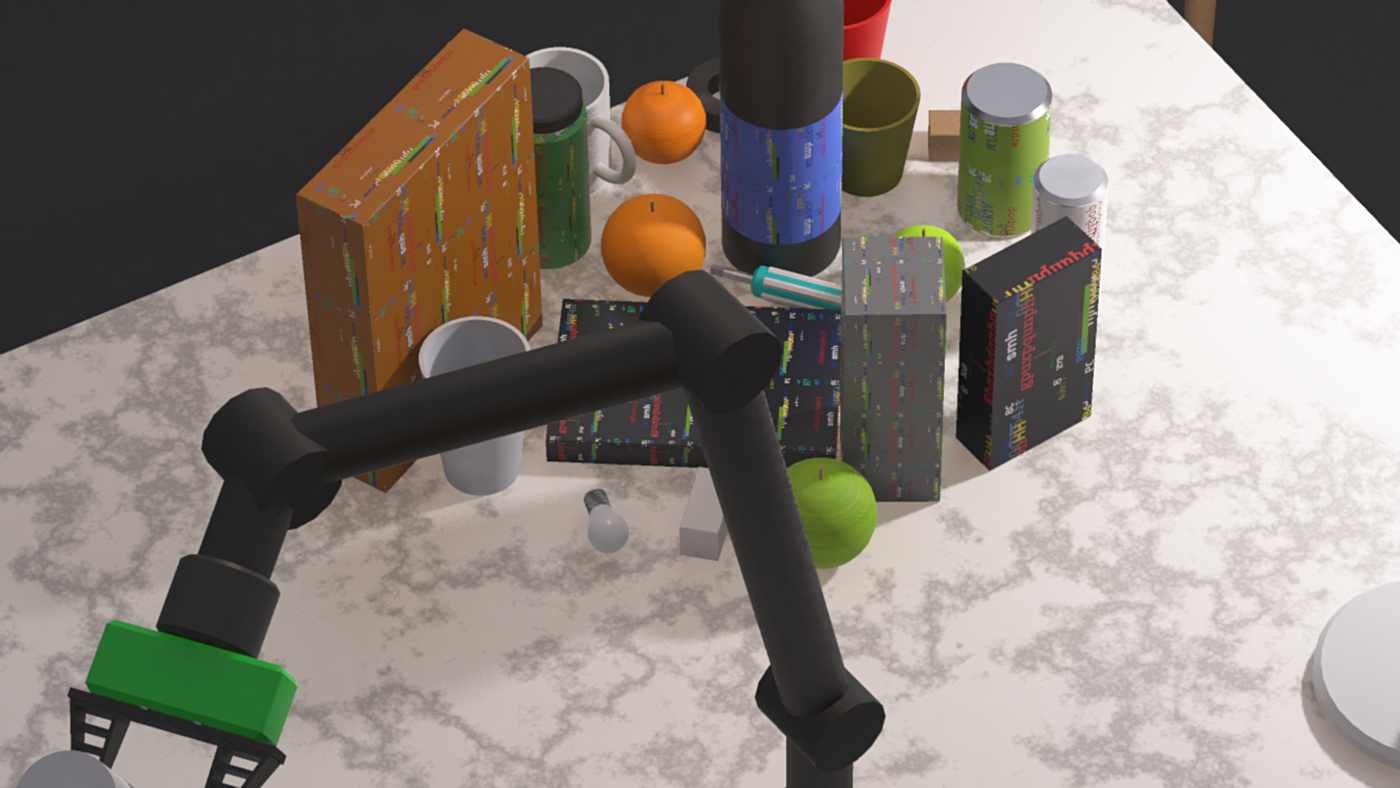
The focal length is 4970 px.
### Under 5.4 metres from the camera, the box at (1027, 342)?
Yes.

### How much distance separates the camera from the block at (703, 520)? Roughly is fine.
3.4 metres.

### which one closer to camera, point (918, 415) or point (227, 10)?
Point (918, 415).

